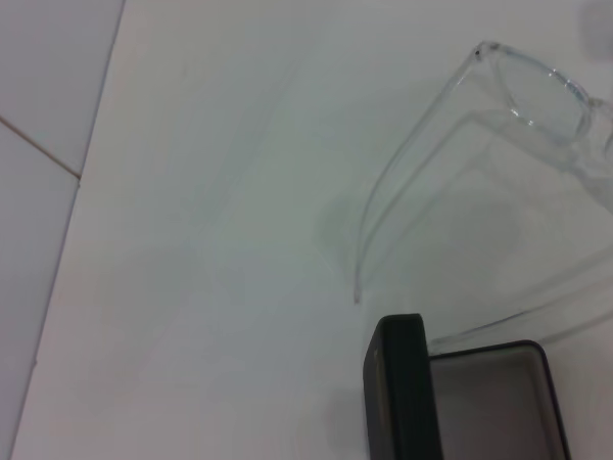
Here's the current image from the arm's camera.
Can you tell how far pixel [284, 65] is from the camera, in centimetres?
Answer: 44.2 cm
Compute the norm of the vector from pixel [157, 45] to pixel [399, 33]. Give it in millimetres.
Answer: 209 mm
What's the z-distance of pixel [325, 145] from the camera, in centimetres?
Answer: 39.5 cm
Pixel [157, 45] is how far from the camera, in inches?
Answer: 20.1 in
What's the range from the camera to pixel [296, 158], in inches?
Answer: 15.7 in
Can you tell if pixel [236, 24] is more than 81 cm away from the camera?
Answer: no
